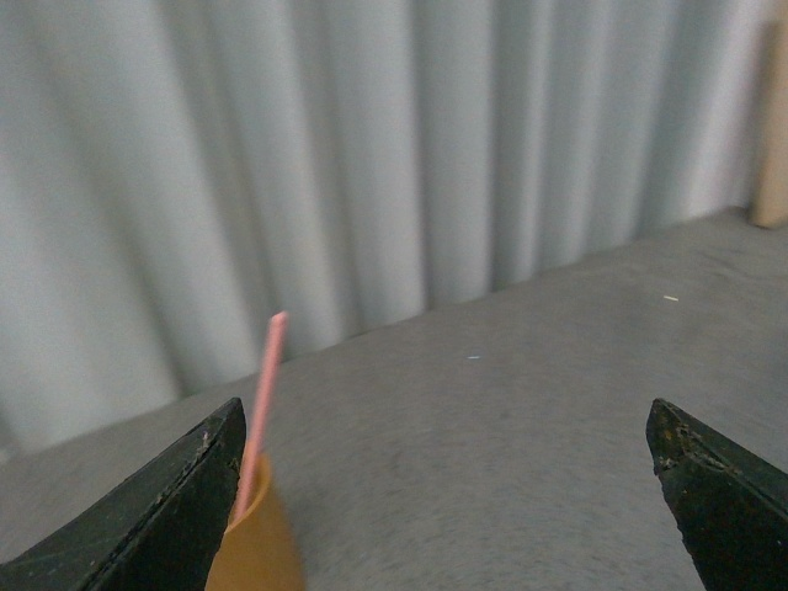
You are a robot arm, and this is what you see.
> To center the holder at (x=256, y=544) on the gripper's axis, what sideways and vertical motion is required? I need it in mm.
left 94 millimeters, down 211 millimeters
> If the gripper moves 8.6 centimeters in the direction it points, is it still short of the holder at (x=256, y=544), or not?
yes
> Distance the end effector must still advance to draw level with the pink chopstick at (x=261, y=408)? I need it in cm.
15.2 centimeters
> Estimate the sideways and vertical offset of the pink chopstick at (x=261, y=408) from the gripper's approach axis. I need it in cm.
left 9.0 centimeters, down 13.8 centimeters
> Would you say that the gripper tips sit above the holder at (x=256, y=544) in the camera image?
yes
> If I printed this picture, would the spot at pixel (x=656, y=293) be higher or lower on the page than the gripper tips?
higher
